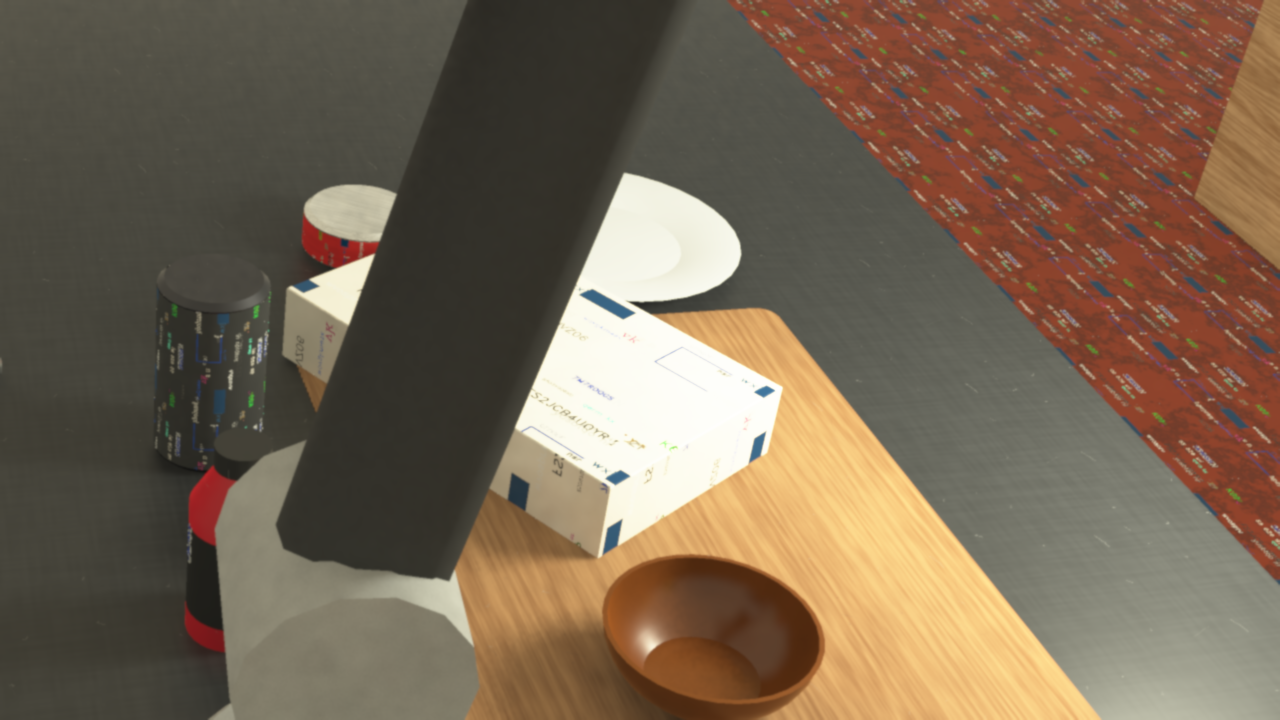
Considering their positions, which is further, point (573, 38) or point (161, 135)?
point (161, 135)

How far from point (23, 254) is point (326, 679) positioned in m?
0.651

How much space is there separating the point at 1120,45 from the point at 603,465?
3.447 m

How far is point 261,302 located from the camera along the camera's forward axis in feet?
3.550

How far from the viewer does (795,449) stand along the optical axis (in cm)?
125.0

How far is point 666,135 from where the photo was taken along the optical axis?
1.655m

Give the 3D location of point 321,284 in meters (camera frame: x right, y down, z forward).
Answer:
(-0.214, -0.051, 1.230)

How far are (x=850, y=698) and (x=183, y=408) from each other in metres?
0.430

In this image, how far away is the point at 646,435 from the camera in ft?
3.734

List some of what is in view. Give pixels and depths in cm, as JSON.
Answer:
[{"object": "bowl", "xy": [711, 637], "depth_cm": 106.0}]

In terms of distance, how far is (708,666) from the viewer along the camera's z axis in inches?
40.94

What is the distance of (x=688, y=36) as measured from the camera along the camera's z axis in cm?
186.7

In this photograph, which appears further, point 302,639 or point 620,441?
point 620,441

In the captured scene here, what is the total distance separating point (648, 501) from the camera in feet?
3.716

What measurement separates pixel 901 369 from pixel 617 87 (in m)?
0.727

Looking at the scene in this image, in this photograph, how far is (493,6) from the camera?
0.673 metres

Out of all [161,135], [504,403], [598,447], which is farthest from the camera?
[161,135]

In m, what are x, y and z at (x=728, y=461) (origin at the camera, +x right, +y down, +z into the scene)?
(0.058, 0.066, 1.198)
